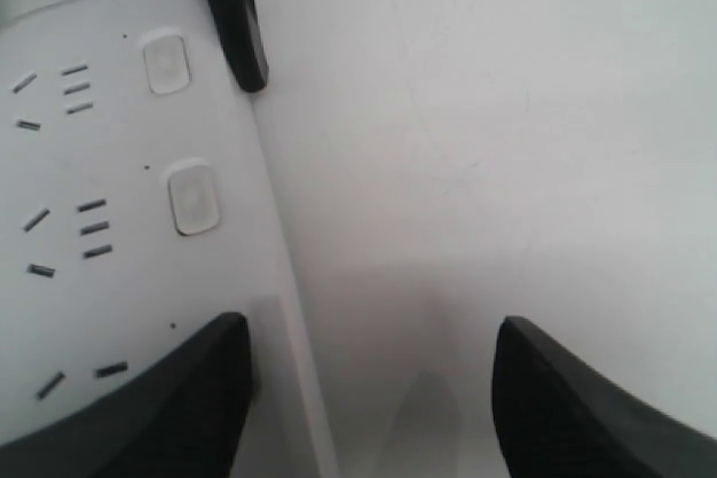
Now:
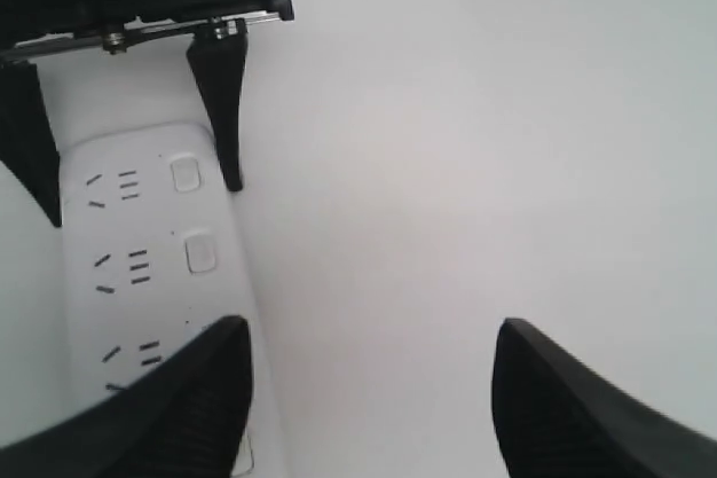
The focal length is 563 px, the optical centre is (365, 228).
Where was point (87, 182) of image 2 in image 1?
[15, 89]
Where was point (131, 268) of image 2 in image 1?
[81, 233]
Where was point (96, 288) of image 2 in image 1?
[27, 268]
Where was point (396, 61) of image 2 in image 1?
out of view
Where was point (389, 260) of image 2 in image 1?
[520, 195]
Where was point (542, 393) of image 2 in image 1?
on the gripper
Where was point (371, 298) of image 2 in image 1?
[491, 263]
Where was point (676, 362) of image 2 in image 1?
out of view
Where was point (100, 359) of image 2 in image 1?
[33, 394]
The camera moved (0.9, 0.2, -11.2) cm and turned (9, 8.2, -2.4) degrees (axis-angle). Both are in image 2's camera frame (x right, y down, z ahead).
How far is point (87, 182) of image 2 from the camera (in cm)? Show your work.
In image 1: (15, 89)
Lens distortion: small
Corrected for the turn = (15, 89) rotated by (-9, -8.2, 2.4) degrees = (-90, 153)
Shift in x = -90 - 87 = -177 px
Pixels from centre = -90 - 365 = -455 px
Depth = (focal length × move right - pixels from centre × move ahead) / shift = (563 × 0.9 - (-455) × (-11.2)) / (-177) = (506.7 - 5096) / (-177) = -4589.3 / (-177) = 25.9 cm
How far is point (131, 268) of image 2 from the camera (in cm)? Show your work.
In image 1: (81, 233)
Lens distortion: small
Corrected for the turn = (81, 233) rotated by (-9, -8.2, 2.4) degrees = (-35, 312)
Shift in x = -35 - 131 = -166 px
Pixels from centre = -35 - 365 = -400 px
Depth = (focal length × move right - pixels from centre × move ahead) / shift = (563 × 0.9 - (-400) × (-11.2)) / (-166) = (506.7 - 4480) / (-166) = -3973.3 / (-166) = 23.9 cm
